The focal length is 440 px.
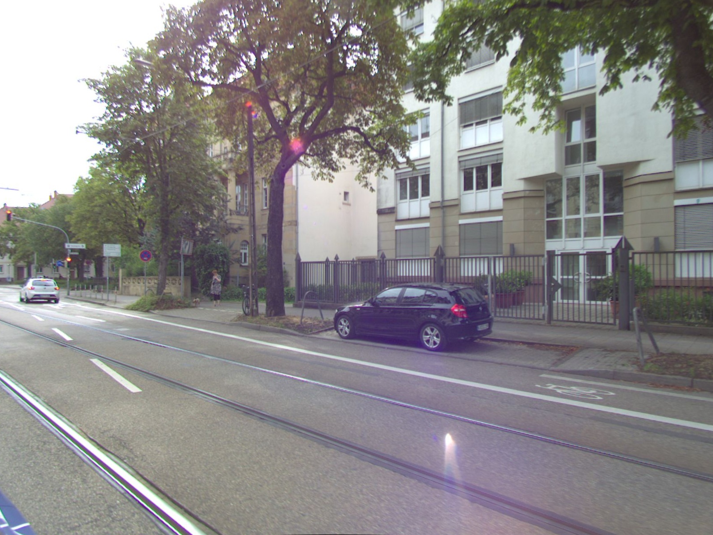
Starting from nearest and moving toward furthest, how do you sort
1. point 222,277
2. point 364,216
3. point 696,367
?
point 696,367
point 222,277
point 364,216

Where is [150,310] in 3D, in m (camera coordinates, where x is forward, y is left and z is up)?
(20.39, 9.64, -1.98)

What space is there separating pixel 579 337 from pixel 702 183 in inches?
357

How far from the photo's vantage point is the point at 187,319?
58.9ft

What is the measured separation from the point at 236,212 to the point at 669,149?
23.6 m

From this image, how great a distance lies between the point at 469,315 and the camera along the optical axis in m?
9.41

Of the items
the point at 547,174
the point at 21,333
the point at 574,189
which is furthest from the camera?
the point at 574,189

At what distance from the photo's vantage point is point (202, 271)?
24451mm

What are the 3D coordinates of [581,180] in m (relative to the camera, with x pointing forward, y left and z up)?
(19.63, -9.68, 3.65)

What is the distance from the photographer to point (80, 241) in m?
42.6

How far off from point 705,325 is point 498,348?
608 cm

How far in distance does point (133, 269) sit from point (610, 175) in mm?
30590

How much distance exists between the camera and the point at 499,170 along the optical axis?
23899 millimetres

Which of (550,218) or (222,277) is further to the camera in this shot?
(222,277)

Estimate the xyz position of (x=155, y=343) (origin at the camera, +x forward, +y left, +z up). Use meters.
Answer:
(10.36, 4.78, -1.75)

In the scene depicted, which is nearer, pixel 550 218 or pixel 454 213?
pixel 550 218

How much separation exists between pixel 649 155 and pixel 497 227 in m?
5.97

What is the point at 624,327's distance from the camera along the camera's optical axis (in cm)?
1221

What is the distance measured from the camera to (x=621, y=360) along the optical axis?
8.21 meters

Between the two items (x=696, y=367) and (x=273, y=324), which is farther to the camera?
(x=273, y=324)

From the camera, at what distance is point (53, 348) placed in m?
9.50

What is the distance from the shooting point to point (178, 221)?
26.2 m

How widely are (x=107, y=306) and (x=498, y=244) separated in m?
21.9
